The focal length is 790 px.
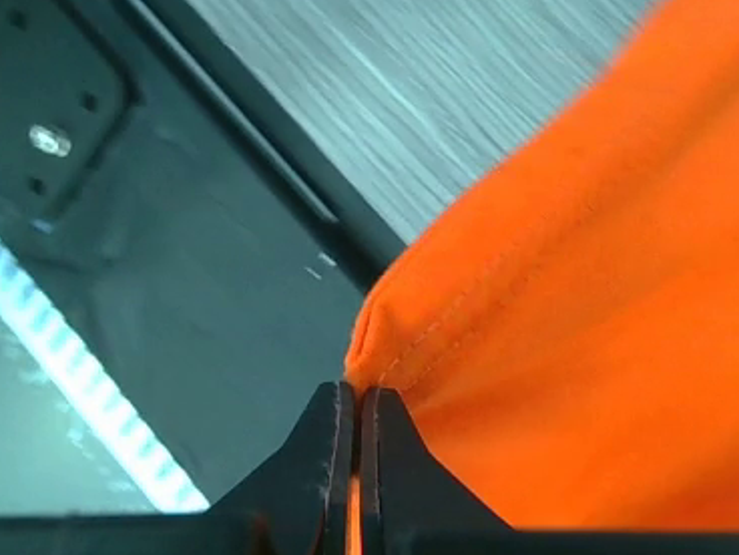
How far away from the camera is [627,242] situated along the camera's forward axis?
17.7 centimetres

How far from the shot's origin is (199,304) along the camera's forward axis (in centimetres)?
27.2

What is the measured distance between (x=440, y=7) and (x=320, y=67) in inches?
1.61

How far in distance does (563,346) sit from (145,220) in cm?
15.8

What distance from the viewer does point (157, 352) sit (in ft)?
0.93

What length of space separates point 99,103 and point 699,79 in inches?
7.43

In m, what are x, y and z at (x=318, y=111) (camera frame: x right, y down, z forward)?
(-0.016, -0.050, 0.242)

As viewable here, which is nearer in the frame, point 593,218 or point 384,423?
point 384,423

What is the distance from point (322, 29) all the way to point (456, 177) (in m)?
0.06

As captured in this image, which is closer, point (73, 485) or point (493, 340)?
point (493, 340)

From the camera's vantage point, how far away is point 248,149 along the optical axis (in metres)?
0.26

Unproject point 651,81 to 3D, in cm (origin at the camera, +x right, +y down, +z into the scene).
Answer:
(6.1, -4.2, 17.0)

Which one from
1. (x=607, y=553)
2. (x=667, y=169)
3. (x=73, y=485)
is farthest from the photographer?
(x=73, y=485)

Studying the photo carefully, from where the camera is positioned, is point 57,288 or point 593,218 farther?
point 57,288

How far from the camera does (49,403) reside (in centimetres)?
31.9

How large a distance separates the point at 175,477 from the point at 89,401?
0.05m

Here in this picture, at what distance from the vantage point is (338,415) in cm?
11.8

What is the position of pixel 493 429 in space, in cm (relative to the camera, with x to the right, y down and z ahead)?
(2.9, 3.5, 18.1)

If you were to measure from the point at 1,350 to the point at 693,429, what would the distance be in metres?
0.27

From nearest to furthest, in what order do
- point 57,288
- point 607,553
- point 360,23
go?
point 607,553
point 360,23
point 57,288

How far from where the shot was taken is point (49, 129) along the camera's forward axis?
276 millimetres

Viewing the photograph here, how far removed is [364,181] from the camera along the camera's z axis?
24.0 cm

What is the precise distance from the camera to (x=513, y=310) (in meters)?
0.17
